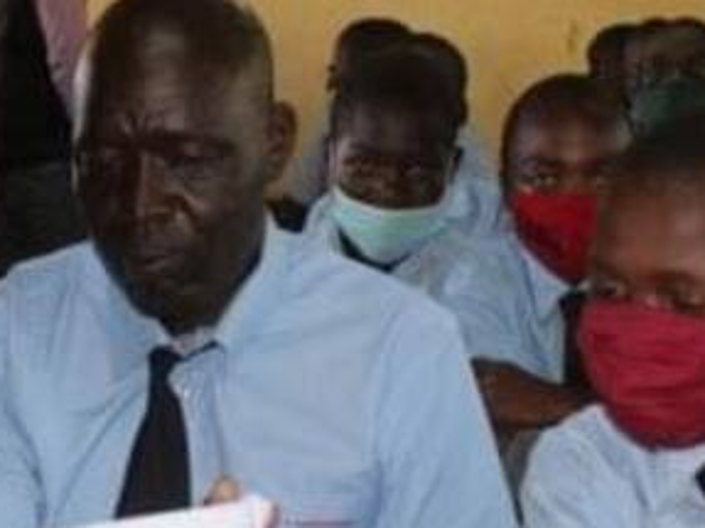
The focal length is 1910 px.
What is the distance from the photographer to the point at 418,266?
3237 millimetres

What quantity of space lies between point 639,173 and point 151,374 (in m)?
0.48

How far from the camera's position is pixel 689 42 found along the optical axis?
17.2 feet

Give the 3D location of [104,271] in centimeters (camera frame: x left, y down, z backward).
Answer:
(24, 1, -183)

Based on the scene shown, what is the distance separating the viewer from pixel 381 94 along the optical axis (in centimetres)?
329

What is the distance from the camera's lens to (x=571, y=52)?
6228 mm

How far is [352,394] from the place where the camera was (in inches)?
68.8

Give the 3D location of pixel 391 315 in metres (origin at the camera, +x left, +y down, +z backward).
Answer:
(-0.04, 0.05, -1.79)

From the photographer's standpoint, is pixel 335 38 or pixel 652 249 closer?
pixel 652 249

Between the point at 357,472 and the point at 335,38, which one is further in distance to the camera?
the point at 335,38

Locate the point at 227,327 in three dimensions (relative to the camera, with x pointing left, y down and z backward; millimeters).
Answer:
(117, 59, -1782)

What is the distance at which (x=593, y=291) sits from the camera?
1.77 metres

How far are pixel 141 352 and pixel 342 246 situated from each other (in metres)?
1.54

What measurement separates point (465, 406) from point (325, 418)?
0.13 m

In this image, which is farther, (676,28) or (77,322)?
(676,28)

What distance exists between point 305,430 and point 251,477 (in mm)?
66

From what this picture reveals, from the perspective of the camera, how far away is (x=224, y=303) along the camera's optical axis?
1799 millimetres

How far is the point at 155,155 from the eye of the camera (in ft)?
5.84

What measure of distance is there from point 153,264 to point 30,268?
0.60 ft

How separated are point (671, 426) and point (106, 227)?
539 millimetres

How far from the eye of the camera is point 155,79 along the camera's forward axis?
1773 millimetres
